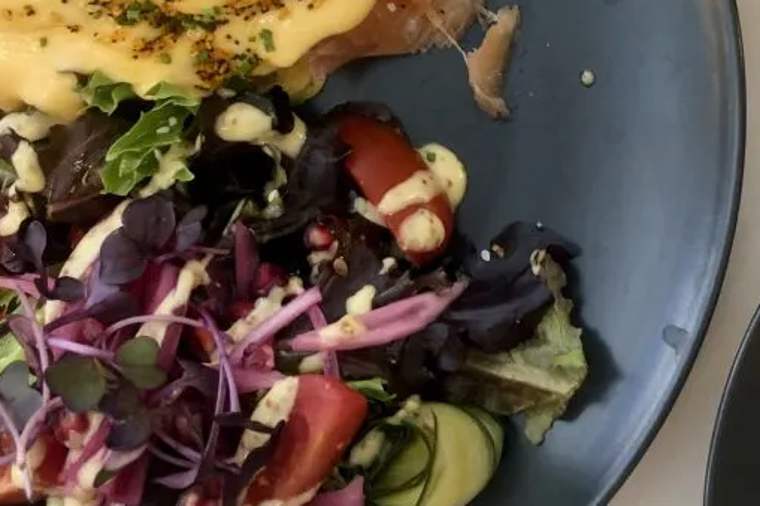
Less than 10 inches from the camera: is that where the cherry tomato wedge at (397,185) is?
No
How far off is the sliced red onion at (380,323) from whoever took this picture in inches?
Around 17.2 inches.
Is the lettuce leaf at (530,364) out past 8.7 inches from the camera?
Yes
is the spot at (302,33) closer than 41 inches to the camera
Yes
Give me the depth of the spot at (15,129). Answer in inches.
Approximately 17.6 inches.
